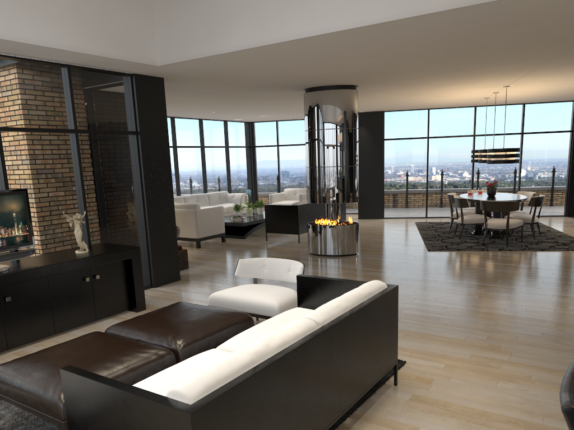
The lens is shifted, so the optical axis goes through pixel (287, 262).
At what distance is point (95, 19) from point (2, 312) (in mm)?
3013

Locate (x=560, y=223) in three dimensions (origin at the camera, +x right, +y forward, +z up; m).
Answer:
(6.14, 11.13, 0.88)

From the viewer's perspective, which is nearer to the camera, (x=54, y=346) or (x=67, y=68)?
(x=54, y=346)

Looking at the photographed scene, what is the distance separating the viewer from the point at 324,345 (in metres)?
2.59

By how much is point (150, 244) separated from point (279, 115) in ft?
23.4

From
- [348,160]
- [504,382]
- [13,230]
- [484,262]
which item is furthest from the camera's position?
[348,160]

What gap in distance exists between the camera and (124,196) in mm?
6240

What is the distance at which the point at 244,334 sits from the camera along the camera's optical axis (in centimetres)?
324

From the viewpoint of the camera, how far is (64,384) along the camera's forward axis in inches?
87.6

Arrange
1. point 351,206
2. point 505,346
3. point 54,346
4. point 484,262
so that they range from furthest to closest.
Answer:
point 351,206, point 484,262, point 505,346, point 54,346

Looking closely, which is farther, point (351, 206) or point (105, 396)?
point (351, 206)

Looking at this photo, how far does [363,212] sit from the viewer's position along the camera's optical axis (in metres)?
13.1

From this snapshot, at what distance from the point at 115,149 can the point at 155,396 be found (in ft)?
15.9

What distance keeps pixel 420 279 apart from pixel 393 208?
670 centimetres

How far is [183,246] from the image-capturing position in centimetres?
994

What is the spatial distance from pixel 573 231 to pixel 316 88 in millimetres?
6080

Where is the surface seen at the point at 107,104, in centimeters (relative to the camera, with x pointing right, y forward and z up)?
(-215, 594, 189)

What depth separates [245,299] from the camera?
14.4ft

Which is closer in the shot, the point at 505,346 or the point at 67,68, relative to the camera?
the point at 505,346

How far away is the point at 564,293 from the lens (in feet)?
18.7

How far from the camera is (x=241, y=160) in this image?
47.0 feet

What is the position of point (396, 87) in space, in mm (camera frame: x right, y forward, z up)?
(1815, 8195, 2907)

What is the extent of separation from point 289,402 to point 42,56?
14.9 ft
